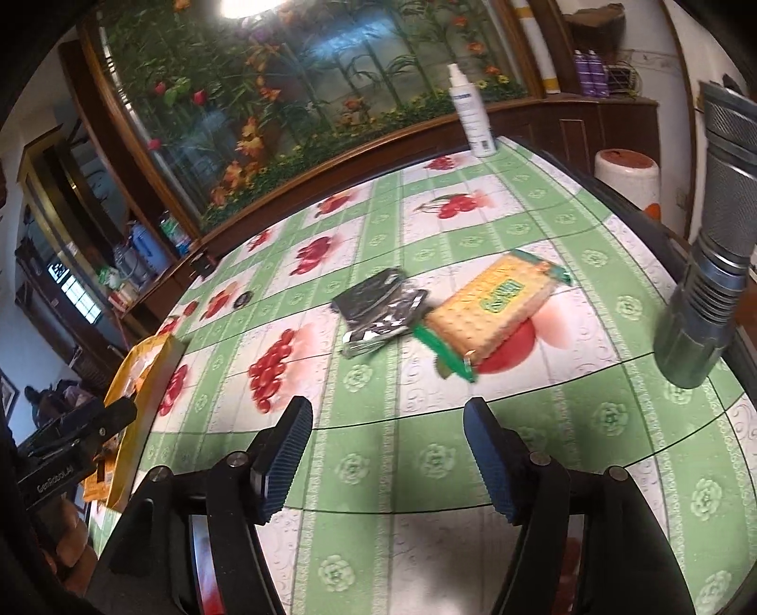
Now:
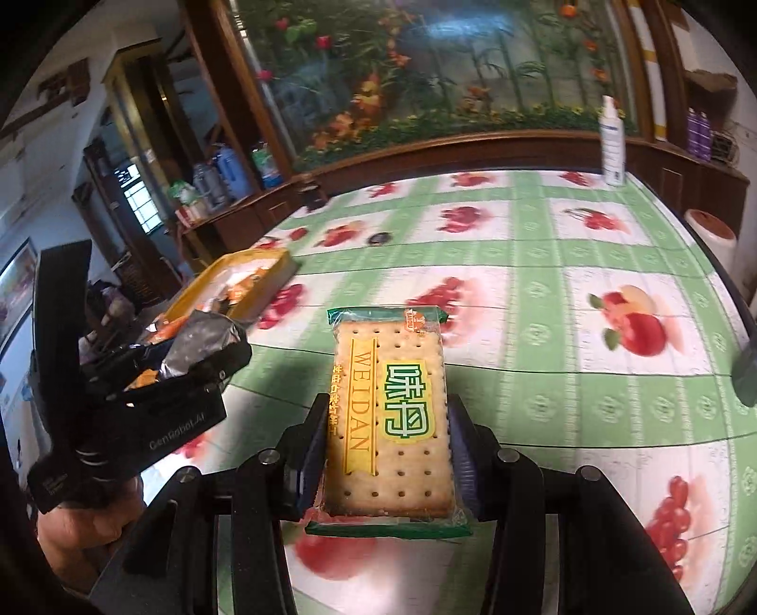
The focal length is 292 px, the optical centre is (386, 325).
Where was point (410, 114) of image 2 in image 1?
[295, 146]
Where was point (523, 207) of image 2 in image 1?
[376, 219]
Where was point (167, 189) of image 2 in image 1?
[96, 278]
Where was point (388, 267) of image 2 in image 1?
[243, 331]
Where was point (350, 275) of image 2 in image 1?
[218, 347]
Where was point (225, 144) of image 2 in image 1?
[136, 221]
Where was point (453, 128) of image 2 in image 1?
[338, 147]
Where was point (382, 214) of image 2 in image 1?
[252, 268]
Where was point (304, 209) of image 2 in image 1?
[199, 278]
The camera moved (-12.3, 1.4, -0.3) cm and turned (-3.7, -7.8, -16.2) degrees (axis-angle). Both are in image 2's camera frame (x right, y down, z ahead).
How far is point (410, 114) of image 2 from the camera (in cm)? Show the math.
Match in image 1: (295, 146)
Lens distortion: too large to triangulate
Depth by eye ≈ 105.2 cm
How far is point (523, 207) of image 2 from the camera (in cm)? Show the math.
Match in image 1: (376, 219)
Lens distortion: too large to triangulate
Depth by eye ≈ 37.2 cm
